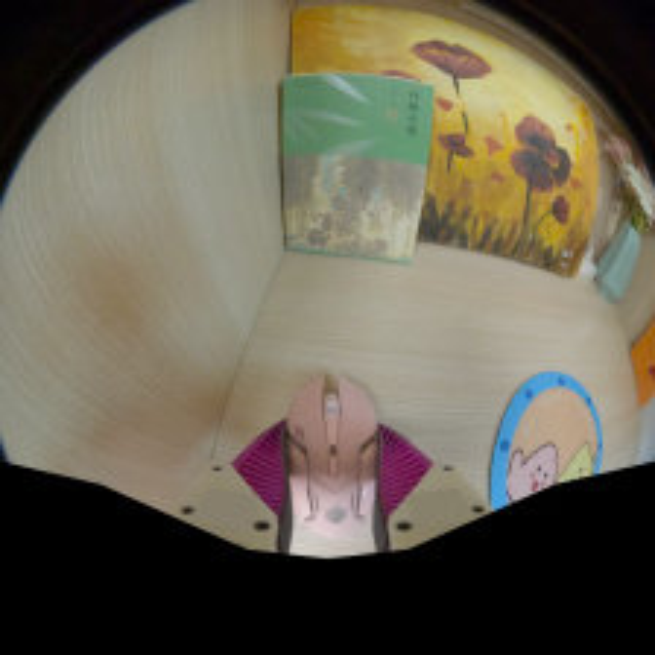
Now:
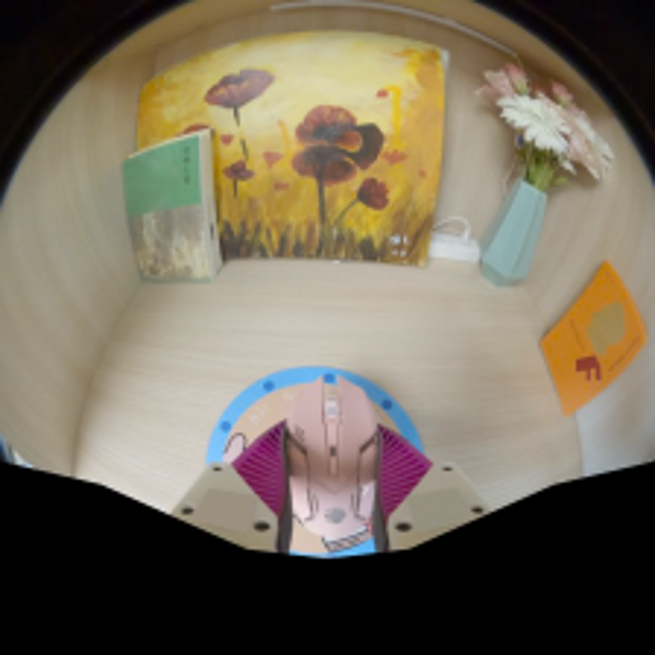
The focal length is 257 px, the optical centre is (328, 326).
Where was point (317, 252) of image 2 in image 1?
[511, 252]
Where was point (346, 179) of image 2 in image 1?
[547, 191]
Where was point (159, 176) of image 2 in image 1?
[362, 112]
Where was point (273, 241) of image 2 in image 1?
[477, 231]
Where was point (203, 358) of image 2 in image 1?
[455, 367]
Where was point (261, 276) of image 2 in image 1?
[468, 268]
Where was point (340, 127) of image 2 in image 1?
[546, 142]
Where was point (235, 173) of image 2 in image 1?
[452, 146]
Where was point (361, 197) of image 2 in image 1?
[554, 210]
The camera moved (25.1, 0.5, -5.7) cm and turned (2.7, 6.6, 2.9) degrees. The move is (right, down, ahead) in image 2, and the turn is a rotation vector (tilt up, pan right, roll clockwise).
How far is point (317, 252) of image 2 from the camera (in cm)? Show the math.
Same point in image 1: (511, 252)
Lens distortion: too large to triangulate
Estimated depth ~ 39.0 cm
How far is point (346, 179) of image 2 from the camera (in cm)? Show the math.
Same point in image 1: (547, 191)
Lens distortion: too large to triangulate
Estimated depth ~ 31.3 cm
